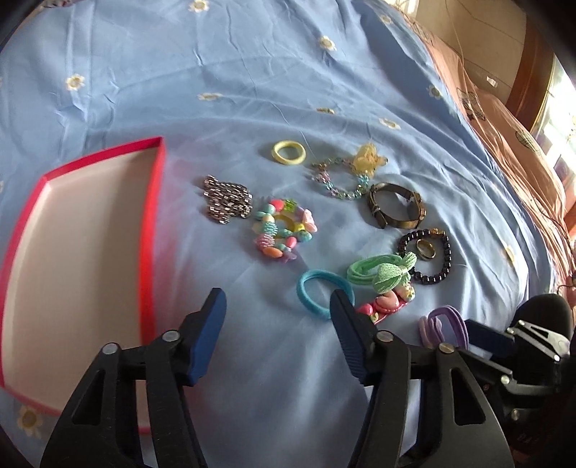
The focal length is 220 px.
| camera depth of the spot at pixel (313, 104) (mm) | 339 |
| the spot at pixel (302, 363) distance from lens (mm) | 114 |
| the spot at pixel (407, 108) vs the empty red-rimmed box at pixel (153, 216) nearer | empty red-rimmed box at pixel (153, 216) |
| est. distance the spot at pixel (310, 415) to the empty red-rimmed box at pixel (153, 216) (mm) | 190 |
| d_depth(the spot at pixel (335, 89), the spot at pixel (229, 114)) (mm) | 108 |
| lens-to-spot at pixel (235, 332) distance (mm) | 127 |
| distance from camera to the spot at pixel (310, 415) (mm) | 95 |
